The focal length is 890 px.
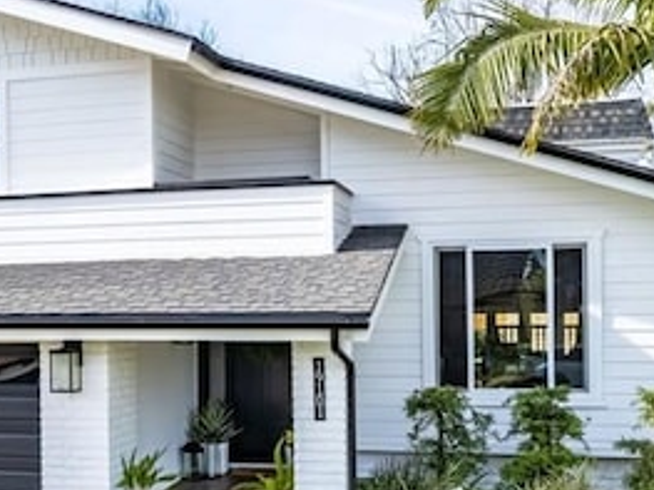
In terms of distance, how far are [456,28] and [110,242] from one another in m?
13.5

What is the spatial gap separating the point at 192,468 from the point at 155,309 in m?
3.92

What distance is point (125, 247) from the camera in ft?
35.1

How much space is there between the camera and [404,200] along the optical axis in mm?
11377

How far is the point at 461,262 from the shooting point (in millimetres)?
11214

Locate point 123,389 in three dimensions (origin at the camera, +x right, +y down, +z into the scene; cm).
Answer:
(-227, 160, 964)

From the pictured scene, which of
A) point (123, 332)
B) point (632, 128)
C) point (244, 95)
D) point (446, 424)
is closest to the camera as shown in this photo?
point (123, 332)

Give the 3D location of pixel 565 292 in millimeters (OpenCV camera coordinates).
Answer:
(2790, 579, 10957)

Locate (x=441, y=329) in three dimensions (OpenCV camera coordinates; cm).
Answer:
(138, 105, 1118)

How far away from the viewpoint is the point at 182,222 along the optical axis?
10.6m

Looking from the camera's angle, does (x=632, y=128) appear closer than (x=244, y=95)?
No

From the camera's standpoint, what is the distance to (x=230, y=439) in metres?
12.4

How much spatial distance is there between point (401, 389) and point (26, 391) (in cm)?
453

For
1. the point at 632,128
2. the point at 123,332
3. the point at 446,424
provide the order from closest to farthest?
the point at 123,332 → the point at 446,424 → the point at 632,128

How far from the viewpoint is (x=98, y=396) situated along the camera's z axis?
9.23 metres

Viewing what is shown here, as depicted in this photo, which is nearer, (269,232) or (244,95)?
(269,232)

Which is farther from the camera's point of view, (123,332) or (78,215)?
(78,215)

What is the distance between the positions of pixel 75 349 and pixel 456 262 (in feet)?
15.7

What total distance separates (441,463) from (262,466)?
3.30m

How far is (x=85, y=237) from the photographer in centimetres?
1077

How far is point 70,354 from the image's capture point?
919cm

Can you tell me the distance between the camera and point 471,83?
9.64 metres

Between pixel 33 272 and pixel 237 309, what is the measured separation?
3.21 metres
